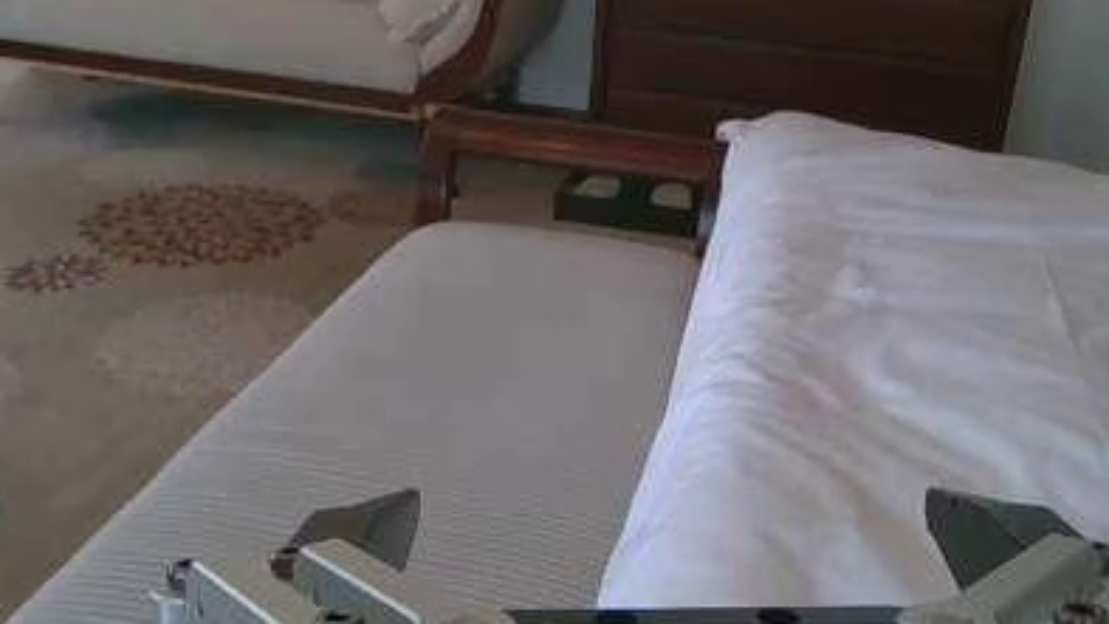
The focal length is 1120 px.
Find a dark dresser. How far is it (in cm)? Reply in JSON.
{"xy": [870, 9], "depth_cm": 297.0}
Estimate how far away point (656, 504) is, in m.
0.834
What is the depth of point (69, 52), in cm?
321.0
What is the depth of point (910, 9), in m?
2.952
